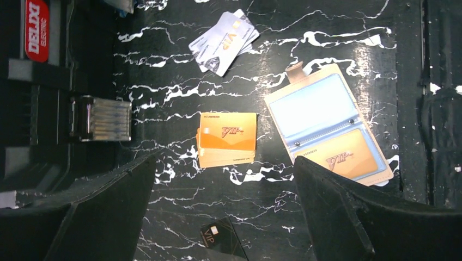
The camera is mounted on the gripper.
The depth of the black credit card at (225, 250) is 0.349 m.
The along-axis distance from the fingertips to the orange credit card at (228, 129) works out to 0.144 m.
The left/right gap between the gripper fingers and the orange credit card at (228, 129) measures 0.005 m to the right.
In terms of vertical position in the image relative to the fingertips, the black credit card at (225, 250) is further down.
